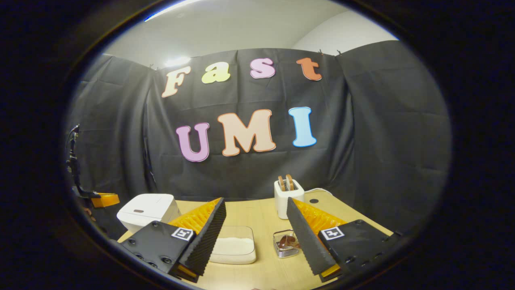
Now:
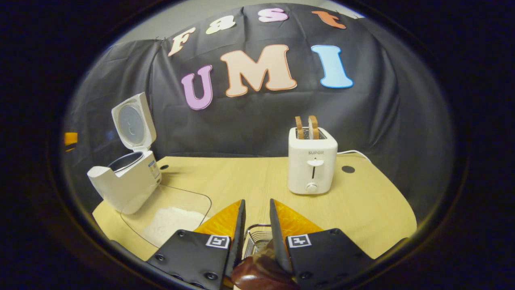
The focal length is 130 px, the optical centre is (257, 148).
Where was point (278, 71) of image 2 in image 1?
[263, 136]
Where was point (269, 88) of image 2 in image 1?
[255, 149]
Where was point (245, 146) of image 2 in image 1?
[237, 192]
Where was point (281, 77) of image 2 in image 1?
[265, 140]
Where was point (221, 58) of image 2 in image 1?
[218, 118]
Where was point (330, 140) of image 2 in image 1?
[301, 190]
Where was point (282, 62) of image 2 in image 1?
[266, 128]
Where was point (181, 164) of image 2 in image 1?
[185, 207]
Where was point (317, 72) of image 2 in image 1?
[291, 134]
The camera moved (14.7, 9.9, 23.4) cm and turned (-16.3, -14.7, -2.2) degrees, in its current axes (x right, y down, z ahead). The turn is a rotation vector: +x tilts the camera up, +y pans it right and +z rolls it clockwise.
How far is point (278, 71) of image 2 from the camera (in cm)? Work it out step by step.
Same point in image 1: (263, 136)
Lens distortion: too large to triangulate
Depth by eye ≈ 51.6 cm
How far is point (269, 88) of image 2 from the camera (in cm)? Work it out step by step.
Same point in image 1: (255, 149)
Lens distortion: too large to triangulate
Depth by eye ≈ 55.7 cm
